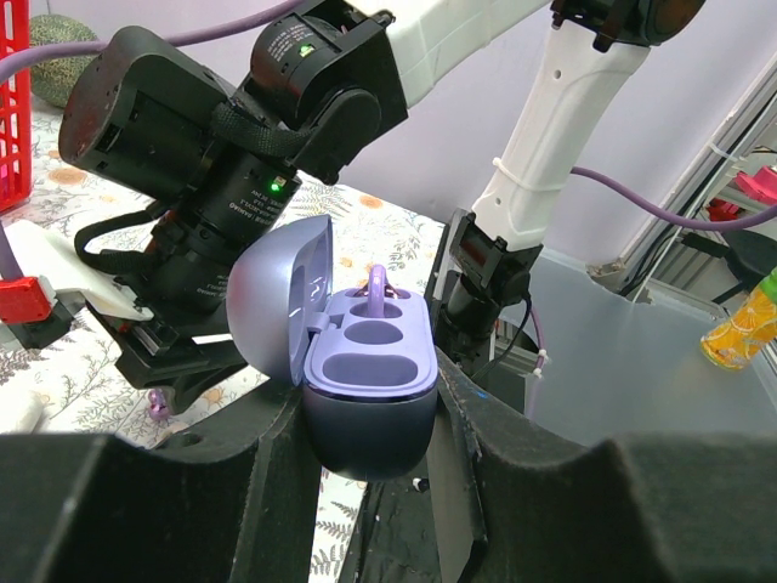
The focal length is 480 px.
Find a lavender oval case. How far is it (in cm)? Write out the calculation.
Location: (357, 346)
Opposite edges: (266, 236), (424, 453)
Size in pixels = √((424 − 266)² + (453 − 236)²) = 268 px
Actual size ≈ 5.4 cm
Depth = focal length × actual size / size in pixels = 480 × 5.4 / 268 = 9.7 cm
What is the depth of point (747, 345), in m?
0.650
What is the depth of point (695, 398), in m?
0.614
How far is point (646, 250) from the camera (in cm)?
73.3
